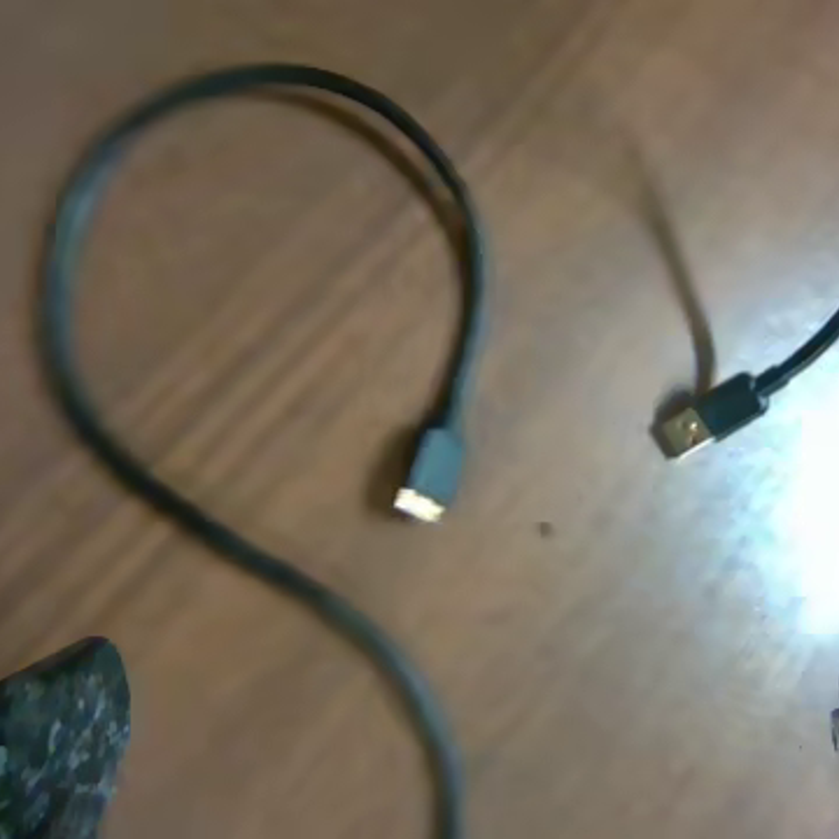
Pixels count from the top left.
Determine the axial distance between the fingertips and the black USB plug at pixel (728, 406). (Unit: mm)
158

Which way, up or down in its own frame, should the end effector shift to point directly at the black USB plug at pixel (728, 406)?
down

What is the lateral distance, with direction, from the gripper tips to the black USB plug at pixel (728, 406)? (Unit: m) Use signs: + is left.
-0.075

